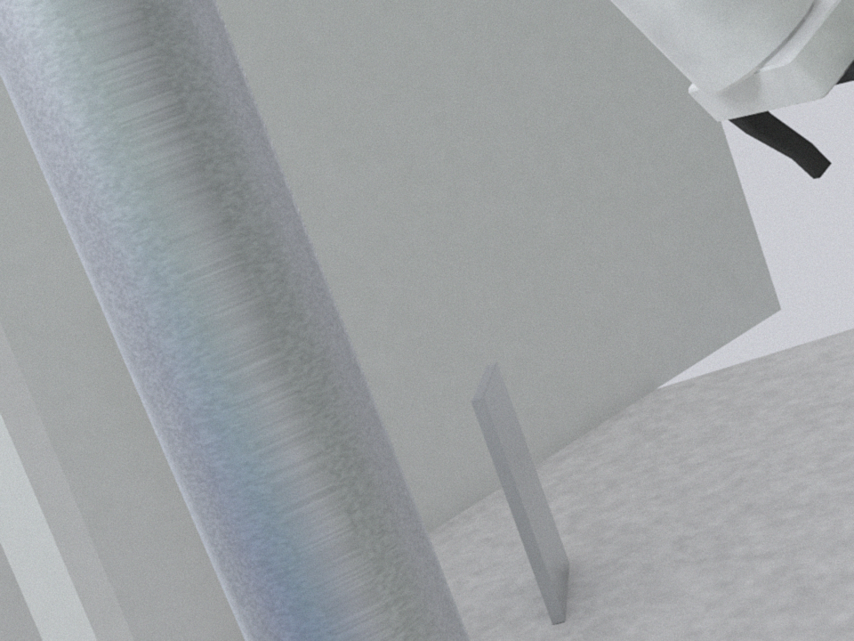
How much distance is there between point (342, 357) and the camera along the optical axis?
22.2cm

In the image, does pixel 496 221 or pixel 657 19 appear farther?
pixel 496 221

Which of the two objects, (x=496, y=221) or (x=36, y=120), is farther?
(x=496, y=221)

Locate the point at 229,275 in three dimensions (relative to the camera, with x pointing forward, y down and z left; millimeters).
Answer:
(207, -8, 36)

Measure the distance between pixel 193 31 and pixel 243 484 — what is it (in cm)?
8.4

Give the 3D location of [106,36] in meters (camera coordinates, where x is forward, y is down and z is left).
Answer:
(0.199, -0.050, 0.056)

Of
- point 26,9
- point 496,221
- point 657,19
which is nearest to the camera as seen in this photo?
point 26,9

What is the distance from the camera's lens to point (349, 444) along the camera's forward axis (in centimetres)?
21.8

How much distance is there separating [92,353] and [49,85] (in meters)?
3.137

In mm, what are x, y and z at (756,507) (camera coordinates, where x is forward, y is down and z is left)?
(3072, 506, -896)

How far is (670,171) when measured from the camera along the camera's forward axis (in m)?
4.775

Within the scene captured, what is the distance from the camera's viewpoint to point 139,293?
8.17 inches

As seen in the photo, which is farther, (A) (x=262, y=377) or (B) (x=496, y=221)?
(B) (x=496, y=221)

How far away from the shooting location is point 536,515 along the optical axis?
288.9 cm

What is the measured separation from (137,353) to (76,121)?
0.044 metres

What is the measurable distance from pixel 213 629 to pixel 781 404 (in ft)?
6.564

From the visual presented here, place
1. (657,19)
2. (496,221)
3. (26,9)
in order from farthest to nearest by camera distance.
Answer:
1. (496,221)
2. (657,19)
3. (26,9)

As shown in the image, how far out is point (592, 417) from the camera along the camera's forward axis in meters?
4.353

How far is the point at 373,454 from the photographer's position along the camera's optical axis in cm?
22.3

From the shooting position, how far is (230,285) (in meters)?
0.207

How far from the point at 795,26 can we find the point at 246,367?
0.420 m

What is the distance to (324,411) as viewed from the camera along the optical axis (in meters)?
0.215

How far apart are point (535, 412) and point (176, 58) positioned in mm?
4025
